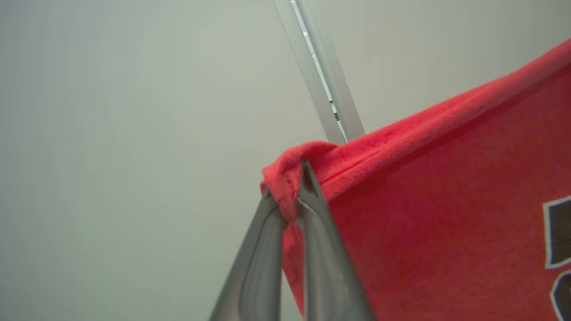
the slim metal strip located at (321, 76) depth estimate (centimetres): 47.0
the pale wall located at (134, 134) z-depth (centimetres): 45.2
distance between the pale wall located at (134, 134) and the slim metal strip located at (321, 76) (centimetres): 41.6
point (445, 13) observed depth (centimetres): 47.4
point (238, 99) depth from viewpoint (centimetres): 46.1
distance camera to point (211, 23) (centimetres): 45.0
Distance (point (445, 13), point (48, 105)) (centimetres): 88.4
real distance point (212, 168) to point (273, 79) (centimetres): 23.1
